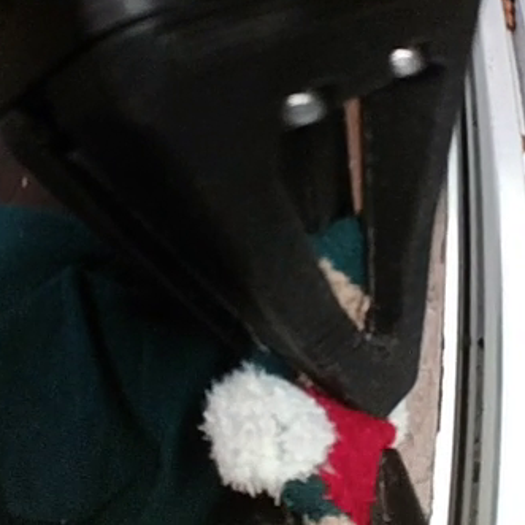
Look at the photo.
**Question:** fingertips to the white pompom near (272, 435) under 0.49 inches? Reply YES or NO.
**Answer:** NO

